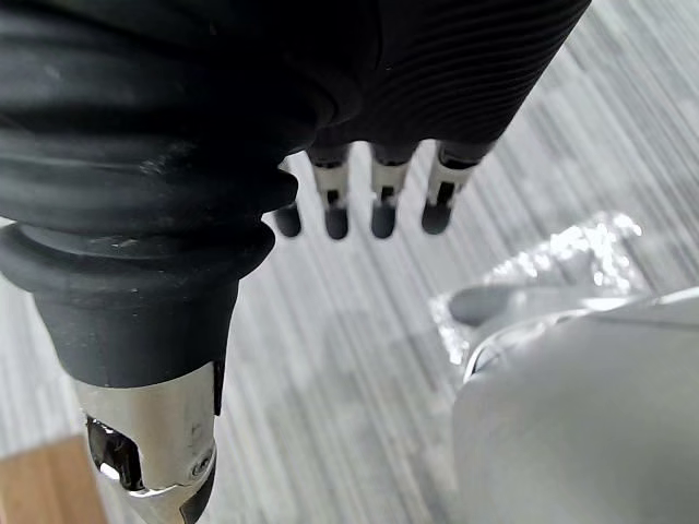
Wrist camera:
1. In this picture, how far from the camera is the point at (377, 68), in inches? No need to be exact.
3 in
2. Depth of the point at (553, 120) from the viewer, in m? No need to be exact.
0.59 m
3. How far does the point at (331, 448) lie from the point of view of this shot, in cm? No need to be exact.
65 cm
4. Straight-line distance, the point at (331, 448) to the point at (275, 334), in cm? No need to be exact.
25 cm
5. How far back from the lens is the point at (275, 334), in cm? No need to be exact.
70 cm
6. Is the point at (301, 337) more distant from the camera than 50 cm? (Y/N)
Y
